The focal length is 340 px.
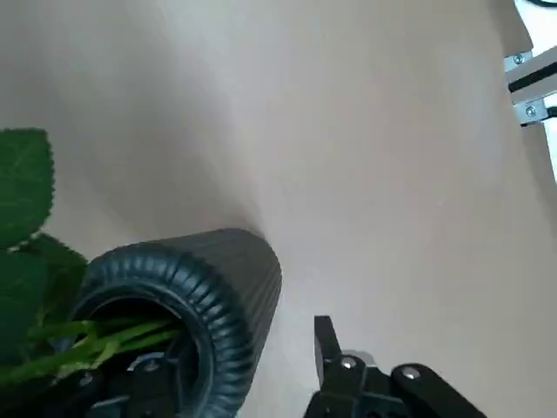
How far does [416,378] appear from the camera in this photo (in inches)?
3.78

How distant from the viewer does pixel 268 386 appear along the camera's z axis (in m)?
0.34

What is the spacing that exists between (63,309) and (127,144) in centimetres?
23.6

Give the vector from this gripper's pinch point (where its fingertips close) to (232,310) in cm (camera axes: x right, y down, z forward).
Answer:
(-0.9, -1.7, -2.9)

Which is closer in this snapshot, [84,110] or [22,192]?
[22,192]

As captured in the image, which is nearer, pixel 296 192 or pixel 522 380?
pixel 296 192

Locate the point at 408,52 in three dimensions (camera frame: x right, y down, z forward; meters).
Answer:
(0.140, -0.171, 0.363)

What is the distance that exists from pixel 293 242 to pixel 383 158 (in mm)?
131

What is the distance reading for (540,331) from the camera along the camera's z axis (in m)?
0.38

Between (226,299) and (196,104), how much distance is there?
10.17 inches

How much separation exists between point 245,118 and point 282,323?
0.21 metres

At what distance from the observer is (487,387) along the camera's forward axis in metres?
0.37

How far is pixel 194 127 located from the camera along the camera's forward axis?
33.5cm

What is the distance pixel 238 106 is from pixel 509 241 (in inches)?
13.11

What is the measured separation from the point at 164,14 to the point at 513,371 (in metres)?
0.53

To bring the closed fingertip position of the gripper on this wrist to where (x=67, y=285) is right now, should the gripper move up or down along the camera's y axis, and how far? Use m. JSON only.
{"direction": "up", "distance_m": 0.026}

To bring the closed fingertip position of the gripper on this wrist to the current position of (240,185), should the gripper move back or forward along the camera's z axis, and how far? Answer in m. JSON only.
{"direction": "forward", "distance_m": 0.184}

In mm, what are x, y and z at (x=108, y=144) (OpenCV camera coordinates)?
(-166, -63, 325)

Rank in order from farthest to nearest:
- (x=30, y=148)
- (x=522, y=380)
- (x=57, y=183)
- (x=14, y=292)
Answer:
(x=522, y=380) > (x=57, y=183) > (x=30, y=148) > (x=14, y=292)

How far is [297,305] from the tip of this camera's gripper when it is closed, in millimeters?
197

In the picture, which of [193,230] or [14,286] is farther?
[193,230]

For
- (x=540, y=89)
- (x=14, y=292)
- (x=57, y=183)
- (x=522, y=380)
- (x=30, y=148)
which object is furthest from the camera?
(x=522, y=380)

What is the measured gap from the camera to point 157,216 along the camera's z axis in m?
0.33

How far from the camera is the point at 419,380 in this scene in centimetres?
9.5

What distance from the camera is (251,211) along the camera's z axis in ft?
1.12

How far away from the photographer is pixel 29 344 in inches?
3.91

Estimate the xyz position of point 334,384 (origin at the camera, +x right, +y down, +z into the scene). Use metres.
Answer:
(0.015, 0.049, 0.094)
